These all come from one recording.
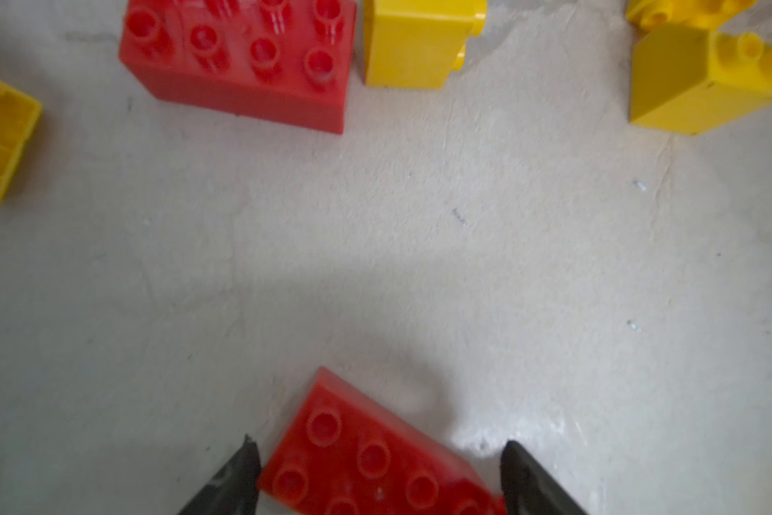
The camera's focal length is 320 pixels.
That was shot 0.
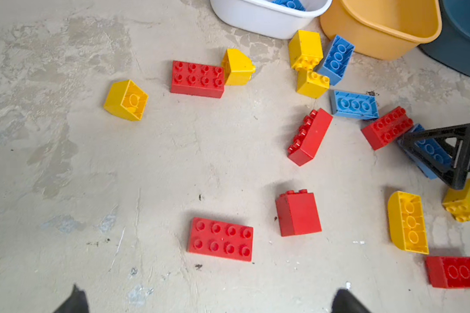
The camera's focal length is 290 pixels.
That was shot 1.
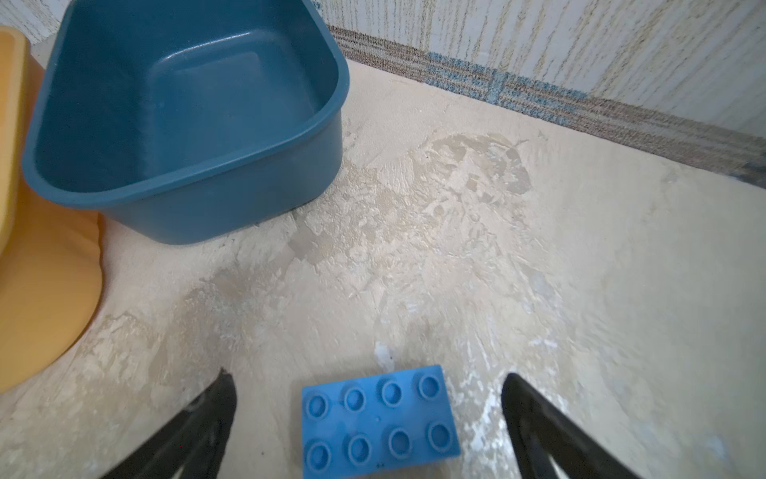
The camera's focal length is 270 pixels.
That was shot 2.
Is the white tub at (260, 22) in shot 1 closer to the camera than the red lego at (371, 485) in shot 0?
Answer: no
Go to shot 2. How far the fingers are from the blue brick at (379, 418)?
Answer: 0.022 m
